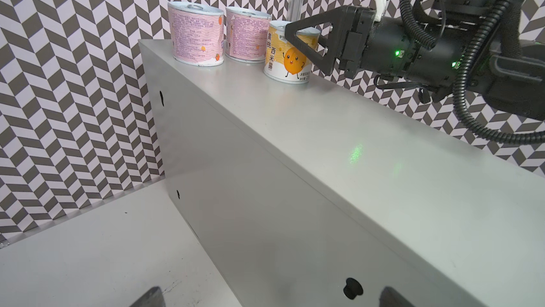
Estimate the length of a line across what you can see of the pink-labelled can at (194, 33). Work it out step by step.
True span: about 7.3 cm
Edge pixels: (170, 33), (223, 34)
Span in pixels = sqrt((223 - 170)^2 + (34 - 33)^2) = 53 px
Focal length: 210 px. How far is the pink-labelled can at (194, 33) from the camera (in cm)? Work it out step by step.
Depth = focal length * true span / span in pixels = 210 * 7.3 / 53 = 28.9 cm
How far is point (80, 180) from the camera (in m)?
0.507
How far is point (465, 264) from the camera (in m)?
0.127
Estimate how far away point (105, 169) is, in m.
0.537
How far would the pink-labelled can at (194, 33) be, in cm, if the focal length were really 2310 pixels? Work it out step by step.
Depth = focal length * true span / span in pixels = 2310 * 7.3 / 53 = 318.2 cm
